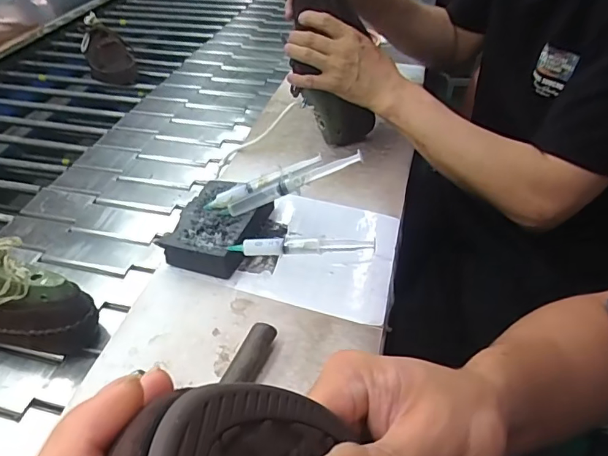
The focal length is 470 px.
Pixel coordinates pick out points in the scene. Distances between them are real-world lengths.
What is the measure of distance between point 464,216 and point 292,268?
0.351 m

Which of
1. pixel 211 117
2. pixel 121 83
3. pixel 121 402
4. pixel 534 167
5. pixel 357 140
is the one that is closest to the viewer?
pixel 121 402

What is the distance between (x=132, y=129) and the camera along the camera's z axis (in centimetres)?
87.9

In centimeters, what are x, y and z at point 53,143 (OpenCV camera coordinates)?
(-44.8, -15.0, 84.7)

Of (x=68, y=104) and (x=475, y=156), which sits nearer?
(x=475, y=156)

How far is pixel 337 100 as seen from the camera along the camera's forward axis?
645mm

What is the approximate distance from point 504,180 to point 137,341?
433 mm

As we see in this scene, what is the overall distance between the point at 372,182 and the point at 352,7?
27.8cm

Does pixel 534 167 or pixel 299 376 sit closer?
pixel 299 376

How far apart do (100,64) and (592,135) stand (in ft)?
3.026

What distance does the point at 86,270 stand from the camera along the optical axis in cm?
59.6

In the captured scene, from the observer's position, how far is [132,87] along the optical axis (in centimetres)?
100.7

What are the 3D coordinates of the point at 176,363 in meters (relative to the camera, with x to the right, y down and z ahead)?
(-0.116, 0.124, 0.426)

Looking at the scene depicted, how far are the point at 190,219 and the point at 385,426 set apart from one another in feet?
1.208

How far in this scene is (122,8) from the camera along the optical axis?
150.0 cm

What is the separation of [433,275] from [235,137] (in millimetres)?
422

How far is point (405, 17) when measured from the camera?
0.774m

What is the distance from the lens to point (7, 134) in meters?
0.874

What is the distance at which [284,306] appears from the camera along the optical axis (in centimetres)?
47.4

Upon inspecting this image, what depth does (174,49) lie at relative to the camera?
1.177 meters

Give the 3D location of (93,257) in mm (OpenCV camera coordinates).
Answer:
(-274, 38, 611)

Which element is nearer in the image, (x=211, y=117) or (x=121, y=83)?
(x=211, y=117)

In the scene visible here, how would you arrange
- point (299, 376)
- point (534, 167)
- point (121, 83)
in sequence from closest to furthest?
point (299, 376), point (534, 167), point (121, 83)
